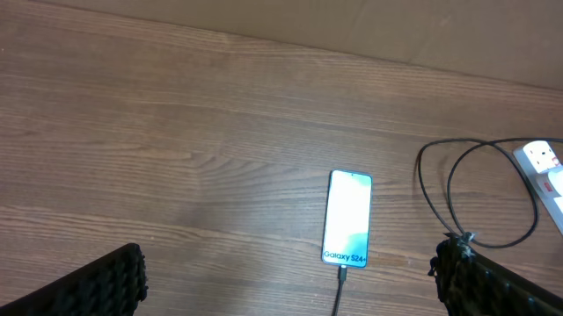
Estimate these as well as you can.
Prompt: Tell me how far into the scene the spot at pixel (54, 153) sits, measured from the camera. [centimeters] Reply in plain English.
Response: From the viewpoint of this photo, the spot at pixel (54, 153) is 46.6 cm away.

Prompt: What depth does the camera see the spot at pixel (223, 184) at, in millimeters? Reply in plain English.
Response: The spot at pixel (223, 184) appears at a camera distance of 485 mm.

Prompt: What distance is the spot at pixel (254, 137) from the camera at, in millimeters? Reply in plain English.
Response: The camera is separated from the spot at pixel (254, 137) by 515 mm.

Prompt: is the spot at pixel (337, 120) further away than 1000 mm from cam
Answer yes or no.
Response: no

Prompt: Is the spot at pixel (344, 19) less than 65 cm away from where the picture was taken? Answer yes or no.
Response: yes

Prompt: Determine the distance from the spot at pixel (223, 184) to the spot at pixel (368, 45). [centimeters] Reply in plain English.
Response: The straight-line distance between the spot at pixel (223, 184) and the spot at pixel (368, 45) is 38.7 cm.

